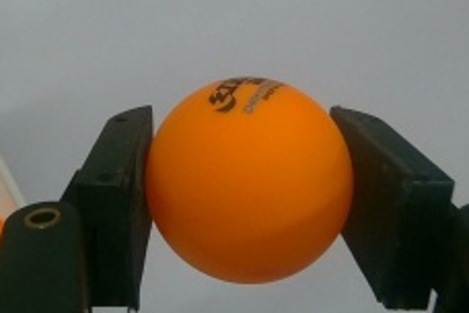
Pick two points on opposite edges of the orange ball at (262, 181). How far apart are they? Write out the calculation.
Real span ~ 4.0 cm
Endpoints: (147, 181), (352, 181)
Span in pixels = 352 - 147 = 205 px
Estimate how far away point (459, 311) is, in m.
0.070
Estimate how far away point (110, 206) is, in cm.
7.5
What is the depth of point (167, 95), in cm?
27.3
